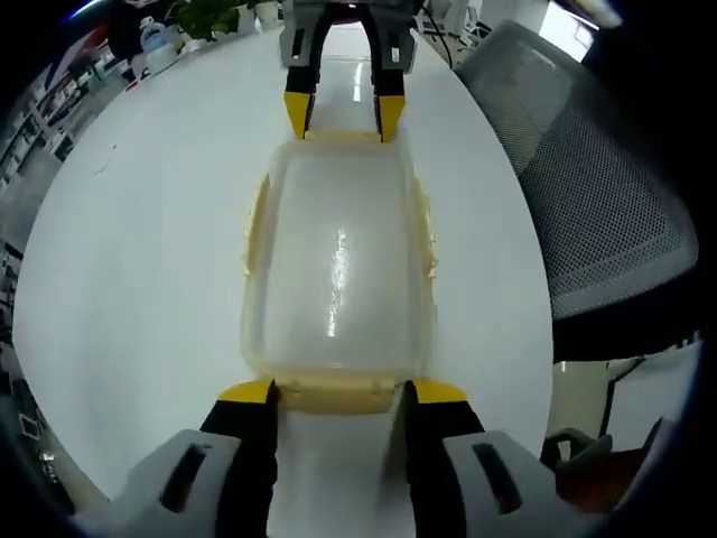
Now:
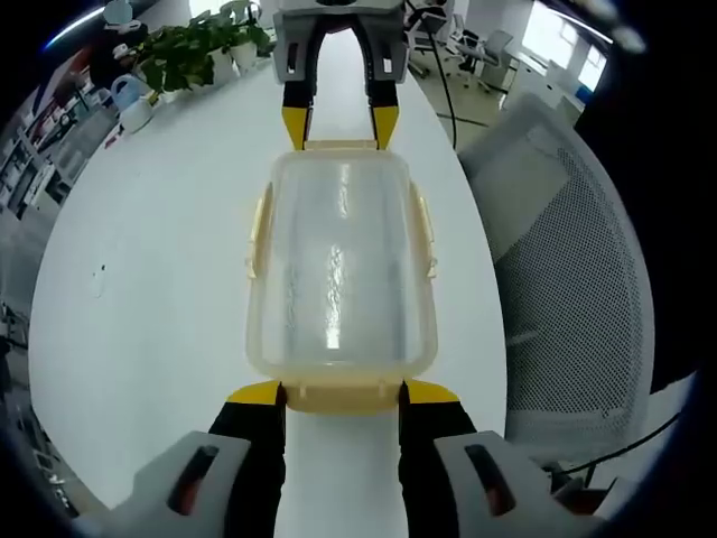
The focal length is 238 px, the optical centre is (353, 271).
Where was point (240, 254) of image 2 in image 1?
[250, 101]
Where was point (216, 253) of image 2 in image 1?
[228, 105]
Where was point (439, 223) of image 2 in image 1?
[433, 91]
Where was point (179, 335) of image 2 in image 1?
[171, 161]
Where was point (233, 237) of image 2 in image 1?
[246, 94]
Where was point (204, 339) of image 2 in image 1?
[195, 155]
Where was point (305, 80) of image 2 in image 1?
moved
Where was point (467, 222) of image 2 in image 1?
[460, 96]
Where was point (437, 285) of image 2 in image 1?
[432, 117]
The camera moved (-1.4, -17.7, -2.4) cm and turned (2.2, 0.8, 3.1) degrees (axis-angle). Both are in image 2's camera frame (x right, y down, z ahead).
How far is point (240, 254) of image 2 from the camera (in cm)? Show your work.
In image 1: (250, 101)
Lens distortion: too large to triangulate
Estimated depth ≈ 24.8 cm
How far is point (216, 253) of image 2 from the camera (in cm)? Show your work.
In image 1: (228, 105)
Lens distortion: too large to triangulate
Estimated depth ≈ 24.8 cm
